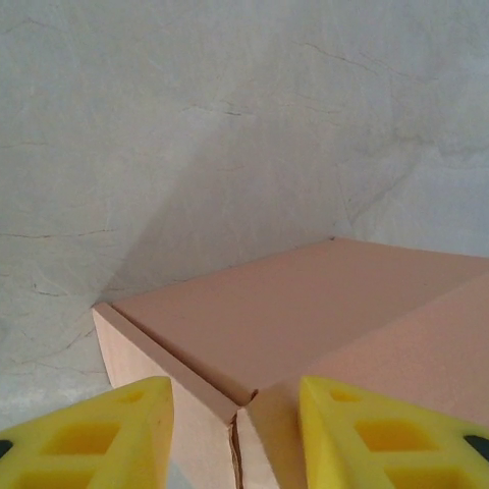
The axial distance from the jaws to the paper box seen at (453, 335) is 3.8 centimeters.
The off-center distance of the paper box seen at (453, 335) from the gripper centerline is 7.3 centimeters to the right.
